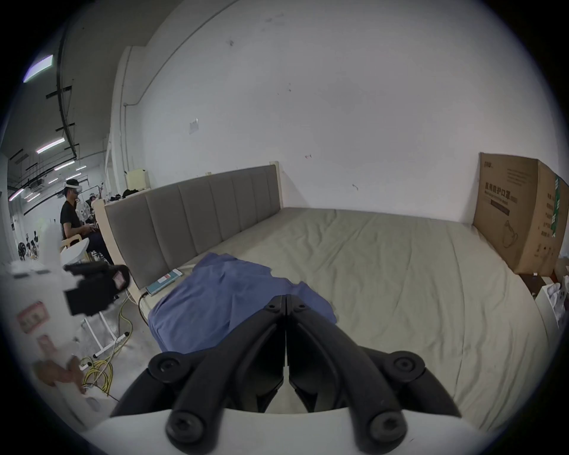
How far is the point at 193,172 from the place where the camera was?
189.4 centimetres

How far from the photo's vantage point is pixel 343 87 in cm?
81.8

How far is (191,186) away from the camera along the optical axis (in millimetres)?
675

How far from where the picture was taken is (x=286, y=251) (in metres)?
0.696

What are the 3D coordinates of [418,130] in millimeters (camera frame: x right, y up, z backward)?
(831, 604, -701)

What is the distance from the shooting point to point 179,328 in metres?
0.334

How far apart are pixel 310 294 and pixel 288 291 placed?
0.207 feet

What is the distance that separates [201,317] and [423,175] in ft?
4.317

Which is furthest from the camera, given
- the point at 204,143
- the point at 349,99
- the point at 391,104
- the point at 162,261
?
the point at 204,143

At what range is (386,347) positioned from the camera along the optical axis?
25.3 cm

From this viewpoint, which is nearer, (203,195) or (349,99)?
(203,195)

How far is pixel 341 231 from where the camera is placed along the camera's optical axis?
0.808 meters

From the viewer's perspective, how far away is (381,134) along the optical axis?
84.4cm

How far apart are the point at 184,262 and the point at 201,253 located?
0.102 m

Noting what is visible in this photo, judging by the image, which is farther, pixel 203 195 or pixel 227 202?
pixel 227 202

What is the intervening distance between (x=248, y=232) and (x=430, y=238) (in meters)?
0.963

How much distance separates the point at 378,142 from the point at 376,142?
0.042 ft

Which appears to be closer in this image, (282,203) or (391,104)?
(391,104)

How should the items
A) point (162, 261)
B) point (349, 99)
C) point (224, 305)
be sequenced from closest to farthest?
1. point (224, 305)
2. point (162, 261)
3. point (349, 99)

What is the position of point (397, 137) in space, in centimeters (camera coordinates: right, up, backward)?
(70.5, 56.7, -79.8)

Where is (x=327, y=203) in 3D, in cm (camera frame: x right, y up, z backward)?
(31.8, 18.4, -121.3)

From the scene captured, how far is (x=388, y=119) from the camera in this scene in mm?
777

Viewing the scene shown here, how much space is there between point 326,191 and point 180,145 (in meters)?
2.058
